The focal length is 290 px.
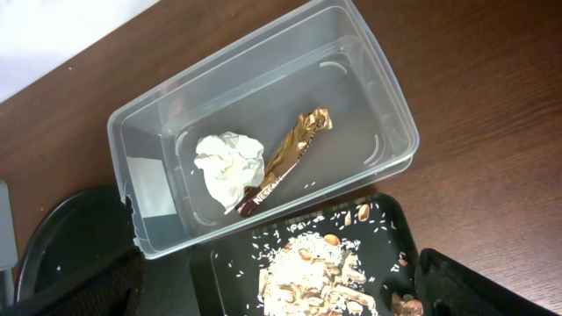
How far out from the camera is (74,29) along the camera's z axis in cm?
48.2

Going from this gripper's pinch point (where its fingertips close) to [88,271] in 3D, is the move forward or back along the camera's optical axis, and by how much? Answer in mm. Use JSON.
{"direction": "back", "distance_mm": 23}

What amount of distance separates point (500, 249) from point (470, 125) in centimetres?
14.0

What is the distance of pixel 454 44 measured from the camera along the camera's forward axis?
34.3 centimetres

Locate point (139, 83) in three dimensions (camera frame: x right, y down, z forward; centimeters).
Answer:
(-23.5, -12.4, 47.8)

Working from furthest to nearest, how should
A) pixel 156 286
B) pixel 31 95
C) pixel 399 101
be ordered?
pixel 31 95 → pixel 156 286 → pixel 399 101

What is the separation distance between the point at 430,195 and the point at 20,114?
0.733 meters

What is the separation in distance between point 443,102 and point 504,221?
147 mm

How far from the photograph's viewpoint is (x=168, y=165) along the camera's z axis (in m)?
0.420

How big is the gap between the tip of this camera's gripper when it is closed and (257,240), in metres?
0.299

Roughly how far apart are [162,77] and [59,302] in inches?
18.10

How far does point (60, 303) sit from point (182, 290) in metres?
0.391

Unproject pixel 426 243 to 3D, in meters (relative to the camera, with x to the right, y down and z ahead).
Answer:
(0.170, 0.099, 0.325)

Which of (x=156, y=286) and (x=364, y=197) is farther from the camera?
(x=156, y=286)

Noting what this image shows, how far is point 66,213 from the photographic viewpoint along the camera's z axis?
1.555 ft

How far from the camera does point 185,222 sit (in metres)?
0.402

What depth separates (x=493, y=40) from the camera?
0.332m

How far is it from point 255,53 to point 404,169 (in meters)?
0.223

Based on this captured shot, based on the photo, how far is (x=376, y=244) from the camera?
33.9 cm

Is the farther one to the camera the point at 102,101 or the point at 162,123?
the point at 102,101

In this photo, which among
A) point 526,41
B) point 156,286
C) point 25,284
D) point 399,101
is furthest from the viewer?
point 25,284

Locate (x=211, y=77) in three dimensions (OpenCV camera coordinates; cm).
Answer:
(-8.2, -9.7, 34.8)

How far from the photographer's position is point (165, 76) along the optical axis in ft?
1.522

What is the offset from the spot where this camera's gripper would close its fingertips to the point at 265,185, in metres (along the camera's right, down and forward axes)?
(-0.016, 0.000, 0.260)

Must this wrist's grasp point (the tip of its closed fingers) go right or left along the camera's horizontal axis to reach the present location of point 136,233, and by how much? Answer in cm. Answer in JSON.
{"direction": "left", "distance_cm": 15.8}

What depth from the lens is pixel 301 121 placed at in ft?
1.184
